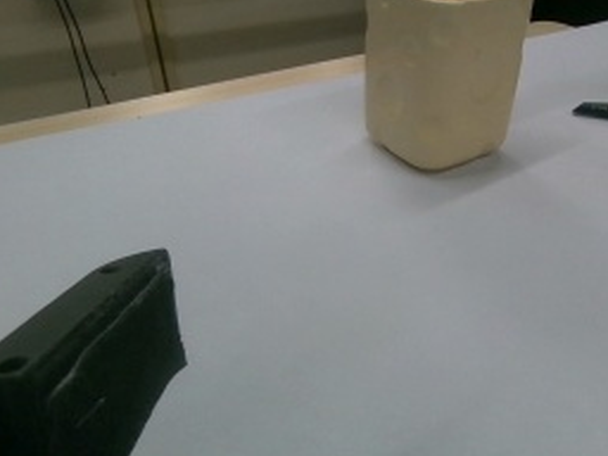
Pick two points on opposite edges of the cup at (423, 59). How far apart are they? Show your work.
Physical span ≈ 9.8 cm
Opposite edges: (364, 57), (521, 63)
Span in pixels = √((521 - 364)² + (63 - 57)²) = 157 px
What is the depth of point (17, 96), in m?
1.227
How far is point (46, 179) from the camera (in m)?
0.326
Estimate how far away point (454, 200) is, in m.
0.316
